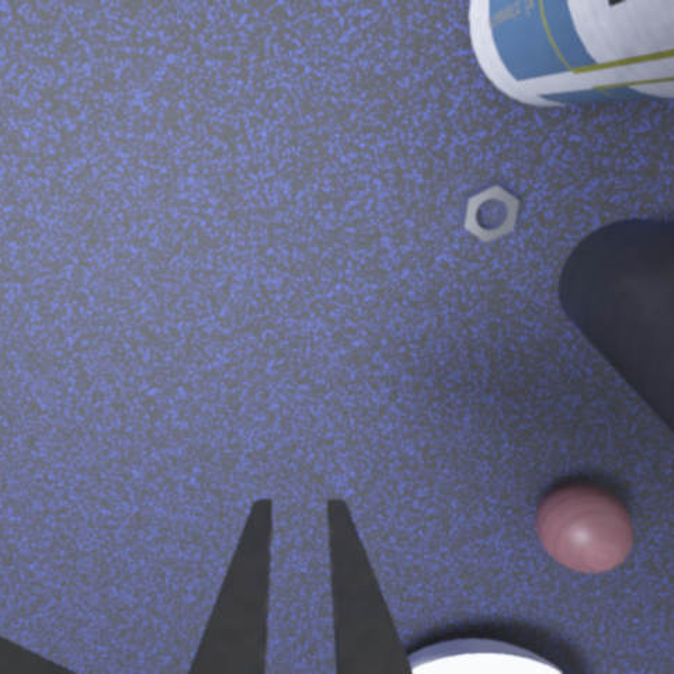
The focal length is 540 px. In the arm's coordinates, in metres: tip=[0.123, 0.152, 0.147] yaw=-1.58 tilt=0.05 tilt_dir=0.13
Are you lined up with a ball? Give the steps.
Ball: at (584, 527)
Going straight down, the gripper lands at: (300, 306)
Gap right in the picture ≈ 0.124 m
Gap up in the picture ≈ -0.090 m
Picture right, in the arm's axes = (cos(yaw), sin(yaw)) = (cos(-1.58), sin(-1.58)) = (-0.009, -1.000)
Picture up, in the arm's axes = (-sin(yaw), cos(yaw)) = (1.000, -0.009)
Move = gap right × picture right + gap up × picture up = 0.124 × (-0.009, -1.000) + (-0.090) × (1.000, -0.009) = (-0.091, -0.123) m
New position = tip + move = (0.123, 0.152) + (-0.091, -0.123) = (0.032, 0.029) m
Distance to move = √((-0.091)² + (-0.123)²) = 0.153 m
Lined up (within 0.02 m)? 0.153 ≥ 0.02, so no
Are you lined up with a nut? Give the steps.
Nut: at (501, 219)
Going straight down, the gripper lands at: (300, 306)
Gap right in the picture ≈ 0.081 m
Gap up in the picture ≈ 0.038 m
Picture right, in the arm's axes = (cos(yaw), sin(yaw)) = (cos(-1.58), sin(-1.58)) = (-0.009, -1.000)
Picture up, in the arm's axes = (-sin(yaw), cos(yaw)) = (1.000, -0.009)
Move = gap right × picture right + gap up × picture up = 0.081 × (-0.009, -1.000) + 0.038 × (1.000, -0.009) = (0.037, -0.081) m
New position = tip + move = (0.123, 0.152) + (0.037, -0.081) = (0.160, 0.071) m
Distance to move = √(0.037² + (-0.081)²) = 0.089 m
Lined up (within 0.02 m)? 0.089 ≥ 0.02, so no
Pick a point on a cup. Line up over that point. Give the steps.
Cup: at (660, 322)
Going straight down, the gripper lands at: (300, 306)
Gap right in the picture ≈ 0.104 m
Gap up in the picture ≈ 0.020 m, after correcting for the viewing angle (in raw pixels, the point is below the landing spot)
Picture right, in the arm's axes = (cos(yaw), sin(yaw)) = (cos(-1.58), sin(-1.58)) = (-0.009, -1.000)
Picture up, in the arm's axes = (-sin(yaw), cos(yaw)) = (1.000, -0.009)
Move = gap right × picture right + gap up × picture up = 0.104 × (-0.009, -1.000) + 0.020 × (1.000, -0.009) = (0.019, -0.104) m
New position = tip + move = (0.123, 0.152) + (0.019, -0.104) = (0.142, 0.048) m
Distance to move = √(0.019² + (-0.104)²) = 0.106 m
Lined up already (within 0.02 m)? 0.106 ≥ 0.02, so no
